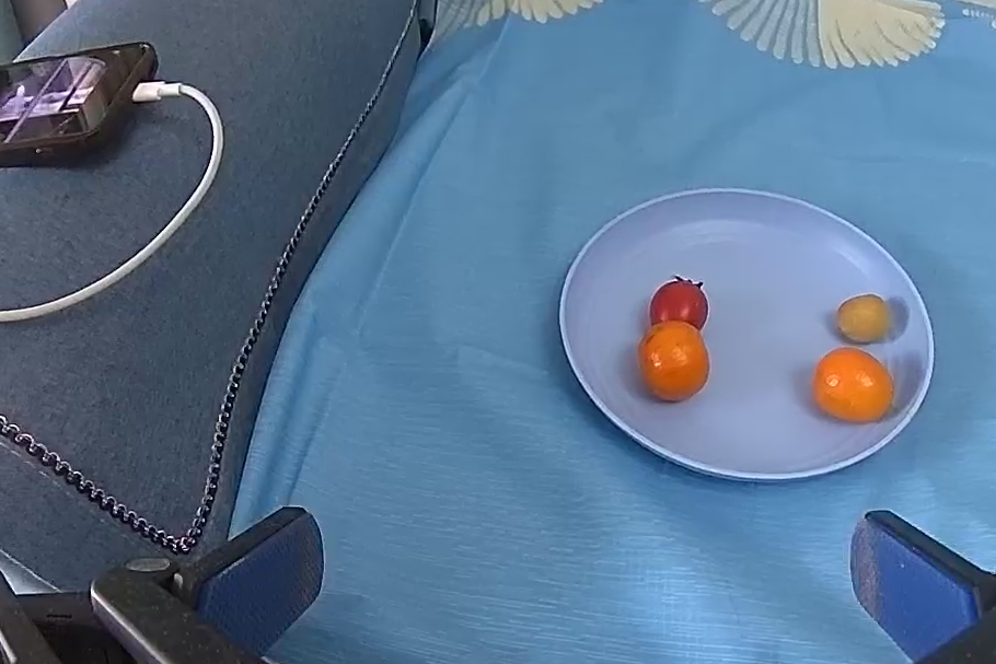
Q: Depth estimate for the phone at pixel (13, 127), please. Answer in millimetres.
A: around 289 mm
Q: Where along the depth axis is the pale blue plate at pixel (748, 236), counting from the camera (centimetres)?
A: around 47.0 cm
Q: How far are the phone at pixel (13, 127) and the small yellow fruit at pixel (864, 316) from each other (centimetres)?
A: around 43.1 cm
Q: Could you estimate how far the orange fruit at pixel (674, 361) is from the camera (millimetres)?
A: around 384 mm
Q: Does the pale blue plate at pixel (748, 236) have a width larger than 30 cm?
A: no
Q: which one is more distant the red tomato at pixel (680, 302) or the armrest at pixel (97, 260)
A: the red tomato
